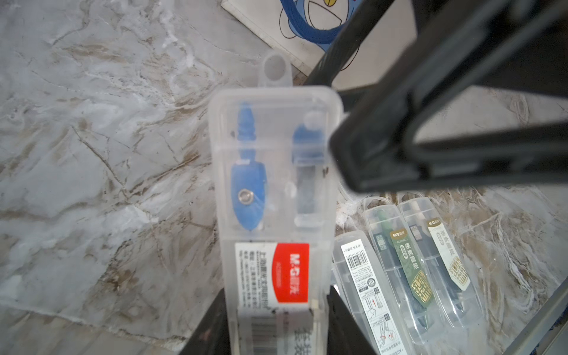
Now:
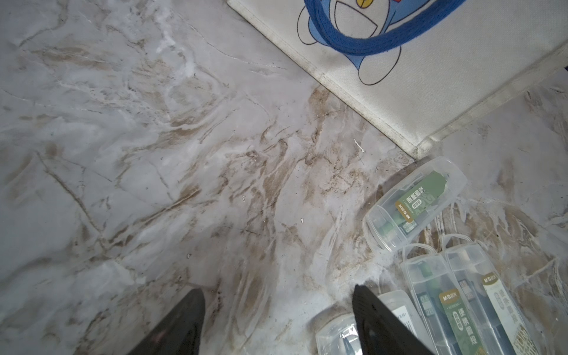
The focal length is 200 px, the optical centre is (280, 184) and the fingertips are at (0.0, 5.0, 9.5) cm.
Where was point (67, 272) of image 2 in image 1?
[99, 213]
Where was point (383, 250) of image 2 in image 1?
[348, 202]
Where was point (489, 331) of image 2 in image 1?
[430, 261]
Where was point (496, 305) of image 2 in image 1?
[437, 242]
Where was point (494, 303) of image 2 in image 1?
[436, 240]
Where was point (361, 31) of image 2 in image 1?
[330, 25]
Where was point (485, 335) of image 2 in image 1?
[427, 264]
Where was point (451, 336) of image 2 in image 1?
[397, 263]
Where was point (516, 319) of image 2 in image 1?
[454, 253]
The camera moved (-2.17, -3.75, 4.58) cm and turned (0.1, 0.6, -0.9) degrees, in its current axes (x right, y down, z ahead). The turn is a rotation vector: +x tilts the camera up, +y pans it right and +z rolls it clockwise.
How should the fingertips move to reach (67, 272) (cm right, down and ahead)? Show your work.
In image 1: (99, 213)
Lens distortion: small
Corrected for the turn = (99, 213) rotated by (-0.1, -0.6, 0.9) degrees = (95, 211)
Parallax in y = 211 - 272 = -61 px
Pixels from centre = 211 - 184 = 27 px
Depth = (focal length * move down - pixels from centre * move ahead) / parallax = (200 * (-3.75) - 27 * 4.58) / (-61) = (-750 - 123.66) / (-61) = -873.66 / (-61) = 14.3 cm
Right of the camera ~ -15.3 cm
Down from the camera ~ 5.9 cm
From the fingertips = (right, down, depth) - fingertips = (-15.3, 5.9, 14.3) - (0.0, 5.0, 9.5) = (-15.3, 0.9, 4.8) cm
Between the fingers? no
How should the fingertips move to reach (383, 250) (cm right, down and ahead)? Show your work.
In image 1: (348, 202)
Lens distortion: small
Corrected for the turn = (348, 202) rotated by (-0.1, -0.6, 0.9) degrees = (345, 203)
Parallax in y = 203 - 250 = -47 px
Pixels from centre = 203 - 184 = 19 px
Depth = (focal length * move down - pixels from centre * move ahead) / parallax = (200 * (-3.75) - 19 * 4.58) / (-47) = (-750 - 87.02) / (-47) = -837.02 / (-47) = 17.8 cm
Right of the camera ~ 9.1 cm
Down from the camera ~ 5.4 cm
From the fingertips = (right, down, depth) - fingertips = (9.1, 5.4, 17.8) - (0.0, 5.0, 9.5) = (9.1, 0.4, 8.3) cm
Between the fingers? no
